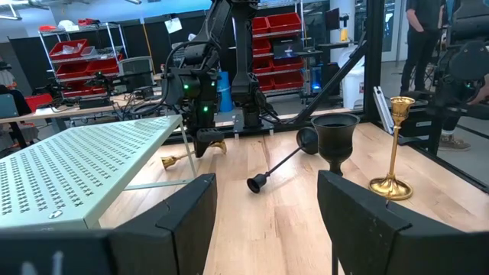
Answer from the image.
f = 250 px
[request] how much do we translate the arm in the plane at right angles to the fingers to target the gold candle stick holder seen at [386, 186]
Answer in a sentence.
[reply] For the TCP to aim directly at the gold candle stick holder seen at [386, 186], the required in-plane correction is 0.226 m right and 0.161 m down.
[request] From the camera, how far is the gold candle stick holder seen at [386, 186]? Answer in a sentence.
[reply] The camera is separated from the gold candle stick holder seen at [386, 186] by 0.416 m.
